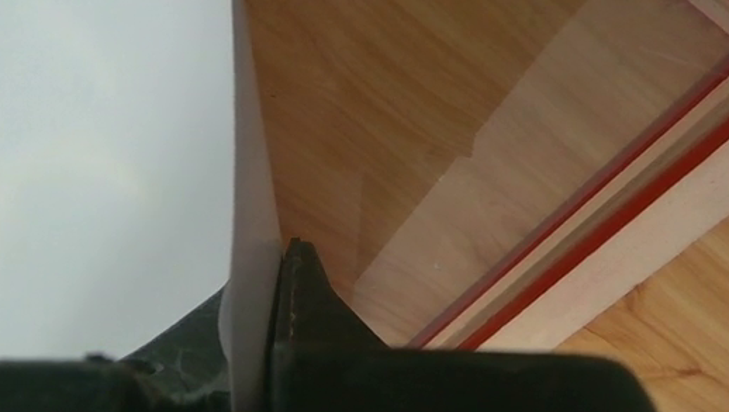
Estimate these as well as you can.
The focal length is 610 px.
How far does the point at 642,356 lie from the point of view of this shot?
20.5 centimetres
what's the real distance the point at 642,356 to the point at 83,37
19.8 centimetres
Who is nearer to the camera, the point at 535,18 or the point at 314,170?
the point at 535,18
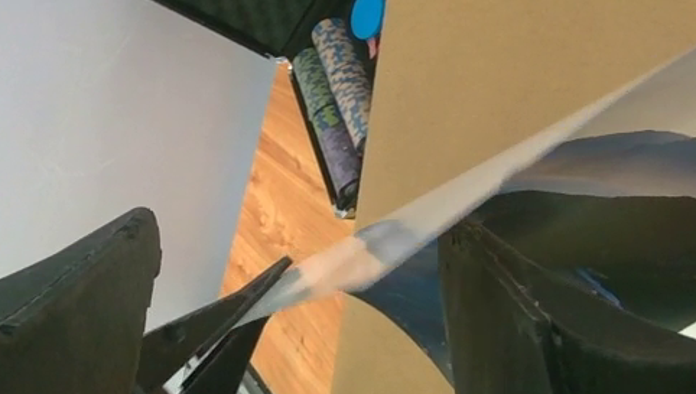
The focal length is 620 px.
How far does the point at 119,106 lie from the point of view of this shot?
75.2 centimetres
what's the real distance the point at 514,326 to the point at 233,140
79.3 centimetres
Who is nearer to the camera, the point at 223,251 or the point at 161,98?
the point at 161,98
